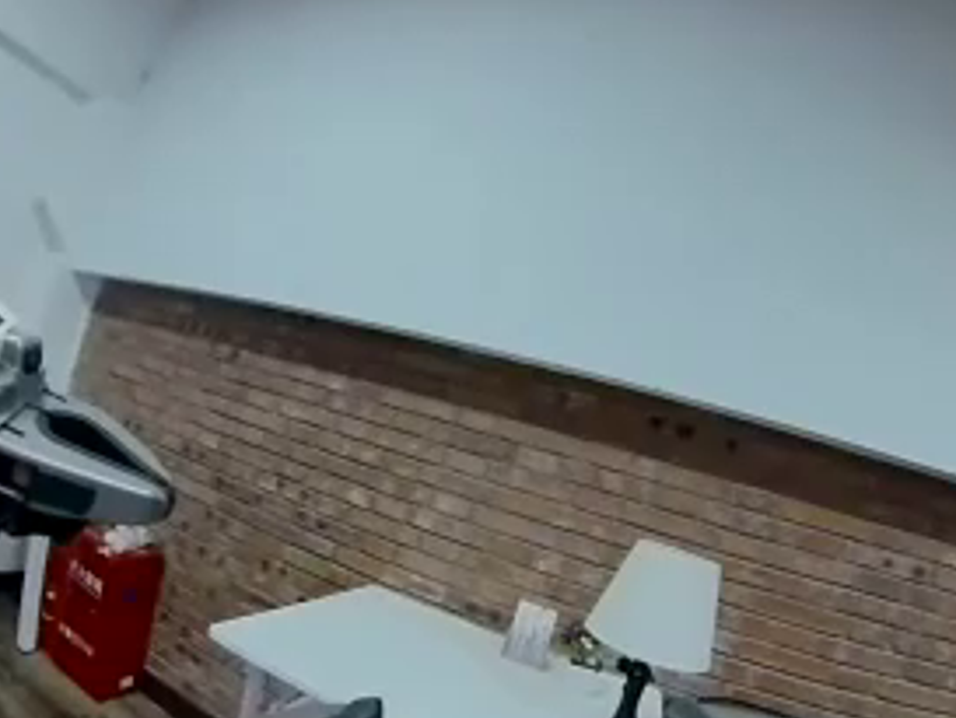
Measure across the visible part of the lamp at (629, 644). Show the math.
Physical size ≈ 16.9 cm
Edges: (587, 623), (684, 672)
Size in pixels = √((684 − 587)² + (672 − 623)²) = 109 px
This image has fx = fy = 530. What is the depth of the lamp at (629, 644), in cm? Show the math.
Distance = focal length × physical size ÷ size in pixels = 530 × 16.9 ÷ 109 = 82.2 cm
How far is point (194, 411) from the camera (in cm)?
165.5
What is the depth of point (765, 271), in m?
1.137
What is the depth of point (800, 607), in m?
1.141
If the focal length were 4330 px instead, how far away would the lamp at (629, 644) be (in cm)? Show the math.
Distance = focal length × physical size ÷ size in pixels = 4330 × 16.9 ÷ 109 = 671.3 cm
